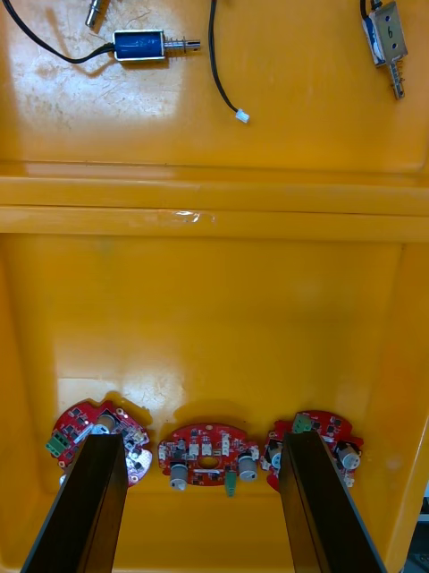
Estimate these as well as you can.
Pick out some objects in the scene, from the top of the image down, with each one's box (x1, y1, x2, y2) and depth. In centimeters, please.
1. yellow plastic tray: [0, 0, 429, 573], 26.3 cm
2. black cable white connector: [208, 0, 249, 124], 22.2 cm
3. red circuit board: [52, 400, 152, 487], 30.3 cm
4. red circuit board: [260, 410, 364, 492], 31.4 cm
5. red circuit board: [158, 423, 259, 486], 29.9 cm

